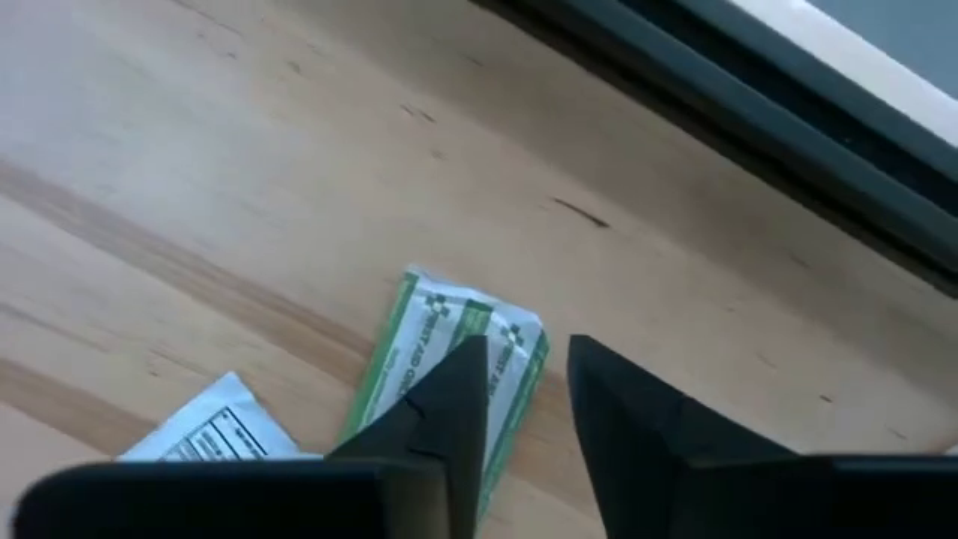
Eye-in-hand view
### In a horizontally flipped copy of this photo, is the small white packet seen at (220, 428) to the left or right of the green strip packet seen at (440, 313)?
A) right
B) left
A)

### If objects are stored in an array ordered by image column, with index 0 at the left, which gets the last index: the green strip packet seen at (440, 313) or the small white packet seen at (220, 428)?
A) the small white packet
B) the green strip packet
B)

